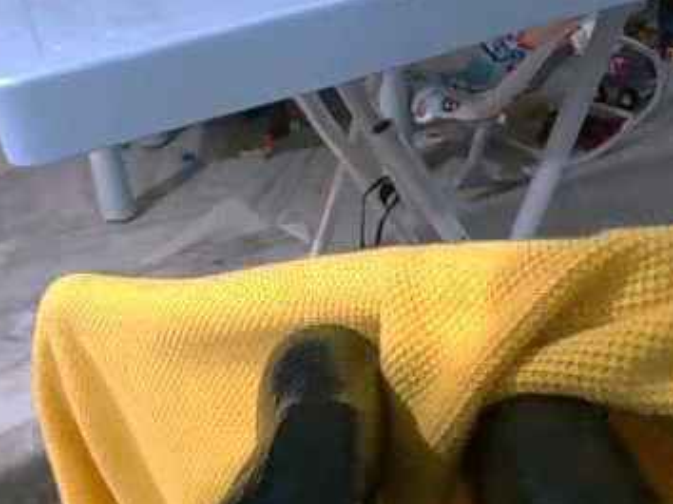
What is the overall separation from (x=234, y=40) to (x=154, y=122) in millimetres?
57

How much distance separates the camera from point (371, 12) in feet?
1.395

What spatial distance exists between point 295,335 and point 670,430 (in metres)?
0.043

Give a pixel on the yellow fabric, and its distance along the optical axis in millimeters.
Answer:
(668, 310), 71 millimeters

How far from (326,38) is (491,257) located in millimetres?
360

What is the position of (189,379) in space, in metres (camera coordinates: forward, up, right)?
(0.116, -0.019, -0.022)

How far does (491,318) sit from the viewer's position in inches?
3.00

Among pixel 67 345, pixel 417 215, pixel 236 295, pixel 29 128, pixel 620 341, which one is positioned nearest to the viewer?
pixel 620 341

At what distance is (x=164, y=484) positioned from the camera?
0.127 metres

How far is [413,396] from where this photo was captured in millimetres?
80

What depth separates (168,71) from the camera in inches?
15.61

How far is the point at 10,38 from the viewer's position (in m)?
0.430

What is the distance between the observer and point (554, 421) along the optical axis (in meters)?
0.070

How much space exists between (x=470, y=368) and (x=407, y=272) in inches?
0.58

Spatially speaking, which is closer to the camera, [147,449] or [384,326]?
[384,326]

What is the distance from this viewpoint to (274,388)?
0.081 metres

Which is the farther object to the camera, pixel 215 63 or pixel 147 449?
pixel 215 63

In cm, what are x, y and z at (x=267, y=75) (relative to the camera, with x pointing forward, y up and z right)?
(41.5, 9.1, -3.5)
